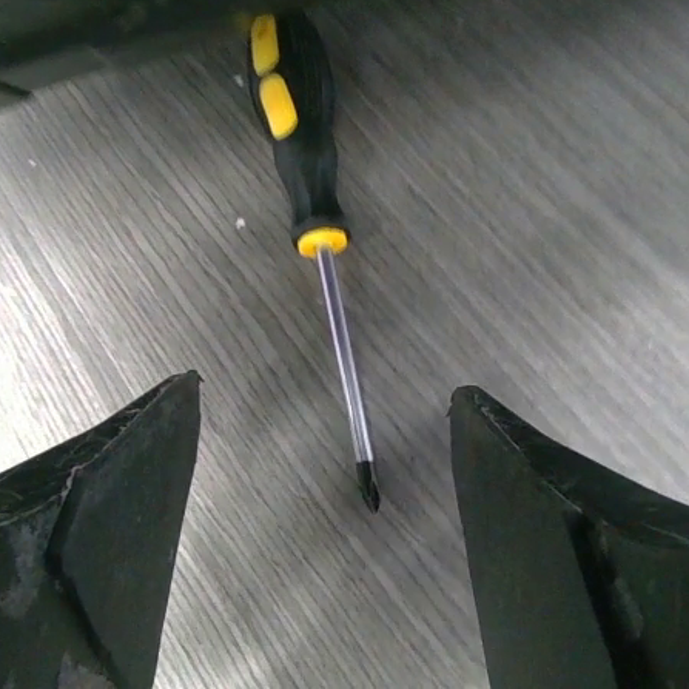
> How far should I advance the hand so its fingertips are level with the screwdriver? I need it in centimetres. Round it.
About 10 cm.
> Does the extended centerline of the gripper come within 4 cm of the screwdriver? Return a boolean.
True
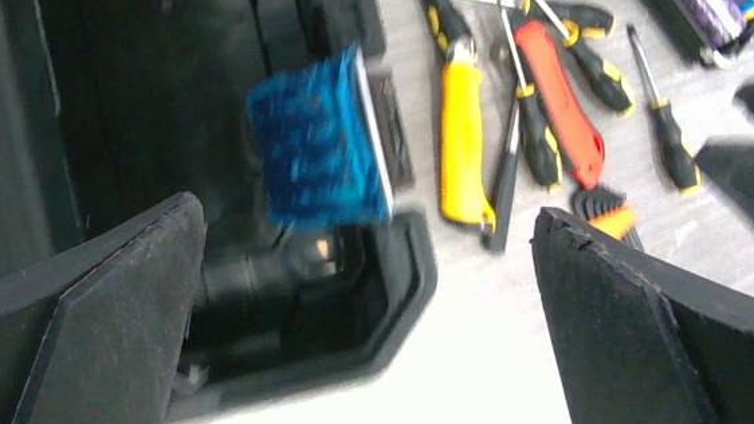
> How far should I advance the hand so its fingertips are level with the screwdriver near (658, 109)? I need it in centimetres. Round it.
About 27 cm.
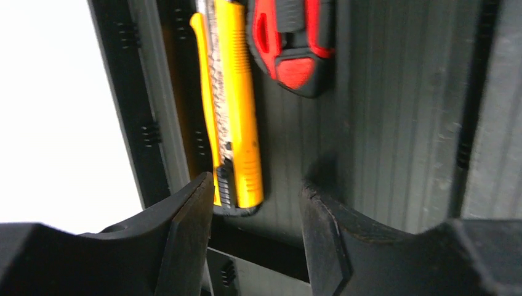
> How far should I advance the hand so its fingertips are level with the yellow utility knife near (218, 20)? I need it in centimetres. Round it.
About 5 cm.
